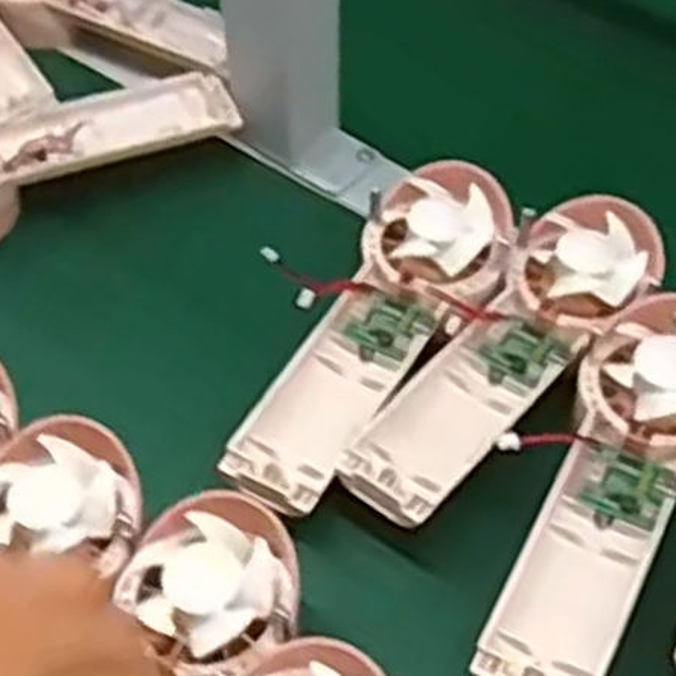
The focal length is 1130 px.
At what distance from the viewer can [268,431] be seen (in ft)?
1.492

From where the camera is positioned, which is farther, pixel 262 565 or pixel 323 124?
pixel 323 124

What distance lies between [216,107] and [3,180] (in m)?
0.112

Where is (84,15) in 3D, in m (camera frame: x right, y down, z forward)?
(-0.138, -0.175, 0.633)

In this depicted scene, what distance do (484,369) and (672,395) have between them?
7.7 cm

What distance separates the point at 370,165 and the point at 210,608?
0.923ft

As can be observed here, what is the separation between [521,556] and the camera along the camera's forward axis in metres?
0.406

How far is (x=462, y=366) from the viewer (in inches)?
18.40

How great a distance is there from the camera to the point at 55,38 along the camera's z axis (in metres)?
0.641

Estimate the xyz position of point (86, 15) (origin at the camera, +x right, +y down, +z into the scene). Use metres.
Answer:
(-0.137, -0.175, 0.631)

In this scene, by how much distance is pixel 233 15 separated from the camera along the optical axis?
1.751 feet

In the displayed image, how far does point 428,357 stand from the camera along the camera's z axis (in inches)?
18.33

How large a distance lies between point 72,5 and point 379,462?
0.344 meters

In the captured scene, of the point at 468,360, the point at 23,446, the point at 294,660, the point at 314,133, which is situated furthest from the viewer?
the point at 314,133

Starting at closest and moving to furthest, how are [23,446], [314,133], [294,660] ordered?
[294,660] → [23,446] → [314,133]

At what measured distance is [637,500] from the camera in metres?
0.418

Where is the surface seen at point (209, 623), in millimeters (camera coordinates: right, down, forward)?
(-43, 95, 374)

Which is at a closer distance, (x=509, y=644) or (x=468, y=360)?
(x=509, y=644)

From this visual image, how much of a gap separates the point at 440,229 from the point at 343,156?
0.360ft

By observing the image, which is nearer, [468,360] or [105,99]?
[468,360]

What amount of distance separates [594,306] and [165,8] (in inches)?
12.11

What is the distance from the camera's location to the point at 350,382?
47.1 cm

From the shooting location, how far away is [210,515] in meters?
0.397
